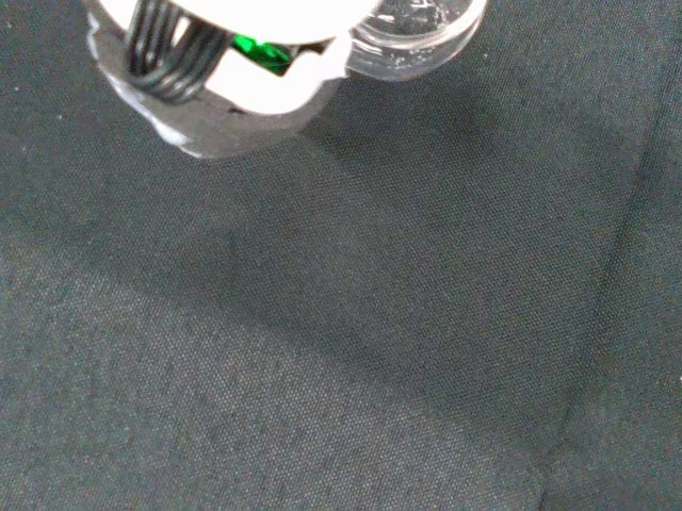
From where the picture was taken, the spot at pixel (262, 231) is about 15.9 centimeters away.
The distance between the lens and the spot at pixel (343, 440) is 15.3 centimeters.
The z-distance from the camera to the spot at pixel (399, 302) is 16.0 centimeters.
